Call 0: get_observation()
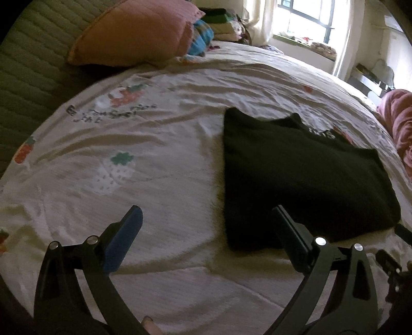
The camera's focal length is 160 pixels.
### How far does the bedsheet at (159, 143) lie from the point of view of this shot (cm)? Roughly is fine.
23

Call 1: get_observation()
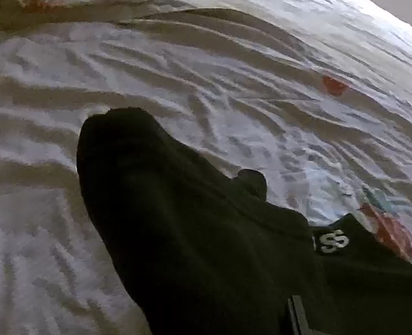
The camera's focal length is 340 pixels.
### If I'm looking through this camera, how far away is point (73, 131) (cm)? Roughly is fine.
30

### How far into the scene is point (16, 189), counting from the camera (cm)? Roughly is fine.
25

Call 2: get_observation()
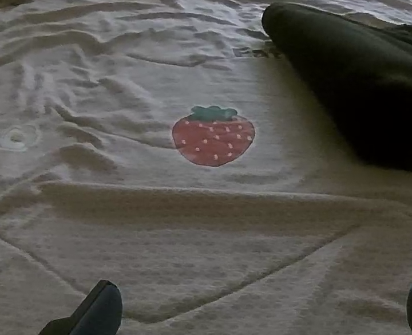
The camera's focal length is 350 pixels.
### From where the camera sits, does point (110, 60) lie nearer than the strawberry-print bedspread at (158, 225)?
No.

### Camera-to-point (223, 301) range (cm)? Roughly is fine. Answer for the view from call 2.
14

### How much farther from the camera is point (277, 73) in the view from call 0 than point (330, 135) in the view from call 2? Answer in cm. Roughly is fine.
25

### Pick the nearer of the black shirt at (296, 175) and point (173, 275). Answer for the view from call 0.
point (173, 275)

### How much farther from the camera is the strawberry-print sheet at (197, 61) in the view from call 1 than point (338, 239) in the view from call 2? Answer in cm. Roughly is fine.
26

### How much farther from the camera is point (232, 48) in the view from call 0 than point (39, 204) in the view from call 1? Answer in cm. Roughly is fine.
72

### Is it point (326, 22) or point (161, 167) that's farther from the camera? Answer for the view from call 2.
point (326, 22)

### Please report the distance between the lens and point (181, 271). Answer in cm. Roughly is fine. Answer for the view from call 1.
9

